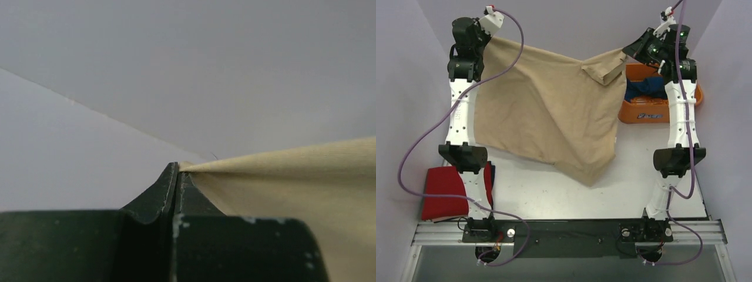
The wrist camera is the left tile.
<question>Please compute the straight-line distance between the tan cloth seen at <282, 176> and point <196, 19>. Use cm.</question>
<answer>22.6</answer>
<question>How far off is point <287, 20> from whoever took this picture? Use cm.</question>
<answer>26.7</answer>
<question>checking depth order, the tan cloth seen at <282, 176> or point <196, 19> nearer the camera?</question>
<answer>tan cloth seen at <282, 176></answer>
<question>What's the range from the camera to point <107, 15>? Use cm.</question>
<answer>27.7</answer>
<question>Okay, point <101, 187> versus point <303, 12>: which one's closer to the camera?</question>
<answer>point <303, 12></answer>
